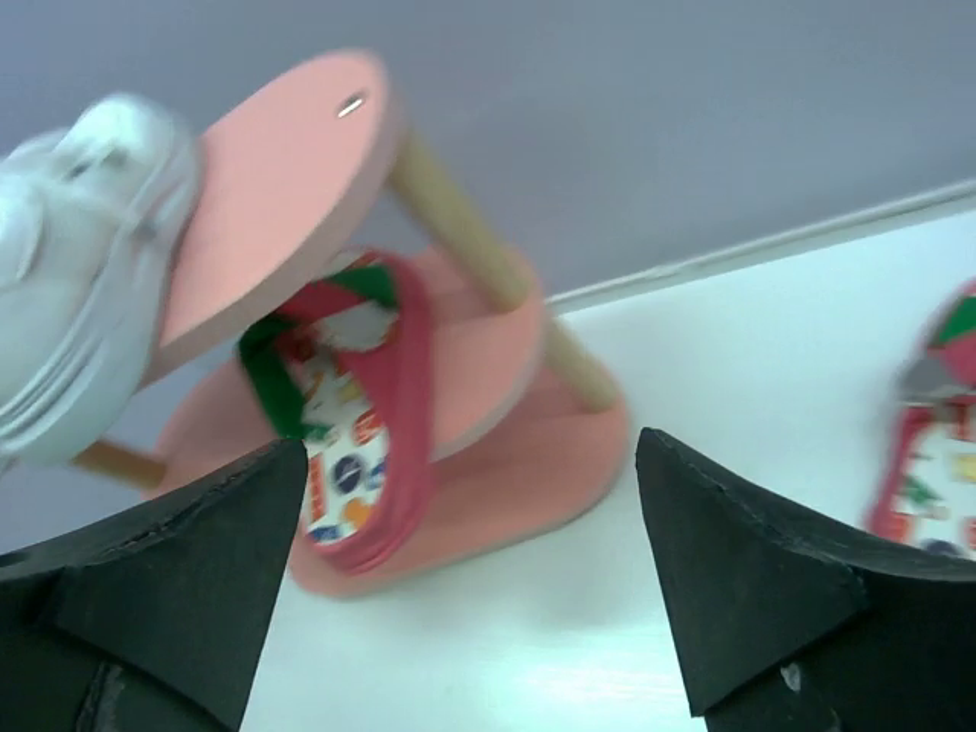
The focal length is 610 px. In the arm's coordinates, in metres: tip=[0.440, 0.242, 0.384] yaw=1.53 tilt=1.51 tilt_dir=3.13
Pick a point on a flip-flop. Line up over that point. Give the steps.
Flip-flop: at (357, 395)
Going straight down, the gripper lands at: (749, 669)
Gap right in the picture ~ -0.145 m
Gap up in the picture ~ 0.126 m
Picture right, in the arm's axes = (cos(yaw), sin(yaw)) = (cos(1.53), sin(1.53)) = (0.041, 0.999)
Picture up, in the arm's axes = (-sin(yaw), cos(yaw)) = (-0.999, 0.041)
Move = gap right * picture right + gap up * picture up = -0.145 * (0.041, 0.999) + 0.126 * (-0.999, 0.041) = (-0.132, -0.140) m
New position = tip + move = (0.440, 0.242) + (-0.132, -0.140) = (0.308, 0.102) m
Distance to move = sqrt((-0.132)**2 + (-0.140)**2) = 0.192 m
Lined up already (within 0.02 m)? 0.192 >= 0.02, so no
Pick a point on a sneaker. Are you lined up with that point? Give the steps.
Sneaker: at (99, 194)
Going straight down, the gripper lands at: (749, 669)
Gap right in the picture ~ -0.147 m
Gap up in the picture ~ 0.132 m
Picture right, in the arm's axes = (cos(yaw), sin(yaw)) = (cos(1.53), sin(1.53)) = (0.041, 0.999)
Picture up, in the arm's axes = (-sin(yaw), cos(yaw)) = (-0.999, 0.041)
Move = gap right * picture right + gap up * picture up = -0.147 * (0.041, 0.999) + 0.132 * (-0.999, 0.041) = (-0.138, -0.141) m
New position = tip + move = (0.440, 0.242) + (-0.138, -0.141) = (0.302, 0.101) m
Distance to move = sqrt((-0.138)**2 + (-0.141)**2) = 0.197 m
Lined up (within 0.02 m)? 0.197 >= 0.02, so no
